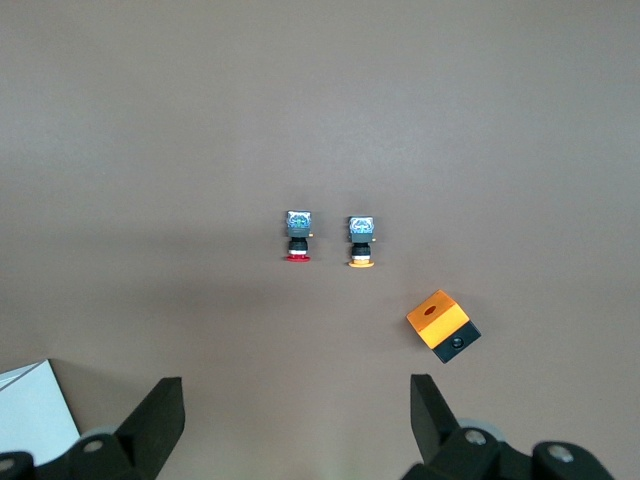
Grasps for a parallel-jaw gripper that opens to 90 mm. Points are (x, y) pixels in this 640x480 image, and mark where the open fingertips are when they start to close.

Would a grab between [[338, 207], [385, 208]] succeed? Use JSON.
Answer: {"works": false, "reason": "misses"}

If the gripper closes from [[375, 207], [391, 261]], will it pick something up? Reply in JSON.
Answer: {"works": false, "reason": "misses"}

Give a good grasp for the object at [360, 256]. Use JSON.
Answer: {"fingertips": [[343, 240], [376, 239]]}

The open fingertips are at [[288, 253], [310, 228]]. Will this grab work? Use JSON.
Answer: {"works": false, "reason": "too_narrow"}

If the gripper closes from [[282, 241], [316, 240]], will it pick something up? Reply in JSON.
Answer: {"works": true}

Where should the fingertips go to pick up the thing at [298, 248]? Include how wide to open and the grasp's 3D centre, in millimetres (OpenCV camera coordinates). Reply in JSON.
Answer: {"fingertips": [[282, 235], [315, 235]], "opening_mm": 51, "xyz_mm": [-36, -9, 599]}

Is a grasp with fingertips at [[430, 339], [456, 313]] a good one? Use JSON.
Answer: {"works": false, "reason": "too_narrow"}

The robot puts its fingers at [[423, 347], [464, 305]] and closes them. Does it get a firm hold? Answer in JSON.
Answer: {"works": true}

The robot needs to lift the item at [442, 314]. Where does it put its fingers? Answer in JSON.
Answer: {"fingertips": [[420, 345], [467, 308]]}

